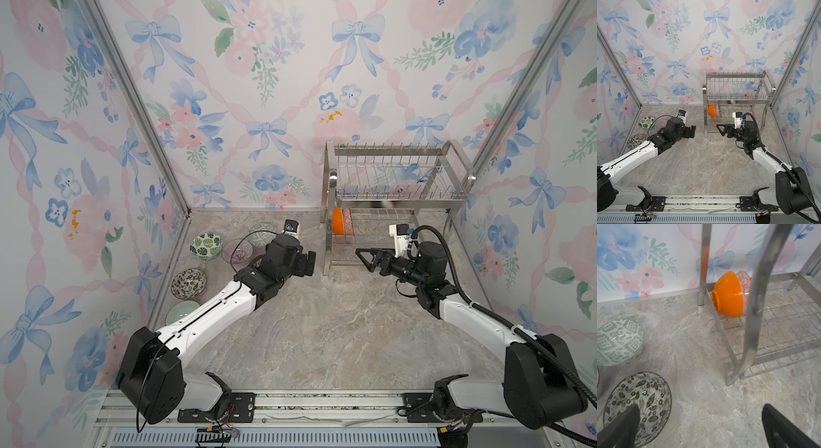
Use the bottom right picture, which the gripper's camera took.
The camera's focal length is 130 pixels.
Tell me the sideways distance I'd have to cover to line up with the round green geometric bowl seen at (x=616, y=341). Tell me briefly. Should be 0.224 meters left.
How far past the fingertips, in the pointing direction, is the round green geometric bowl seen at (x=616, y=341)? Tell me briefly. Roughly 0.238 meters ahead of the tips.
